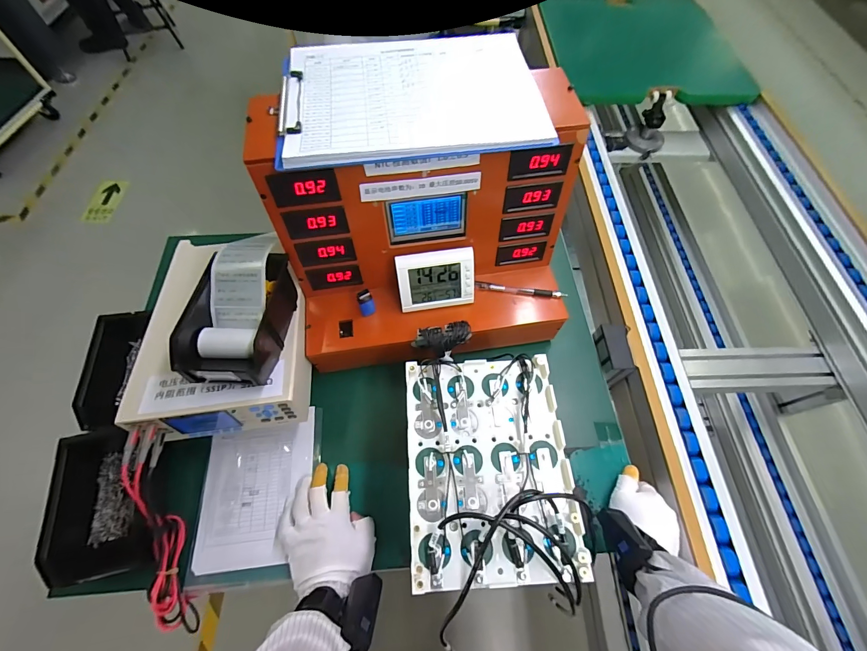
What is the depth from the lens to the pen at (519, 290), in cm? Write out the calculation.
Opposite edges: (474, 285), (564, 296)
Physical size parallel to the image plane: about 14.3 cm
Apparent size = sqrt((564 - 474)^2 + (296 - 285)^2) = 91 px
Focal length: about 370 px
Distance = focal length * physical size / apparent size = 370 * 14.3 / 91 = 58.1 cm
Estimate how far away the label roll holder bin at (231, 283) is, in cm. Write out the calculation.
Opposite edges: (271, 234), (197, 382)
Physical size parallel to the image plane: about 22.5 cm
Apparent size = sqrt((271 - 197)^2 + (382 - 234)^2) = 165 px
Distance = focal length * physical size / apparent size = 370 * 22.5 / 165 = 50.5 cm
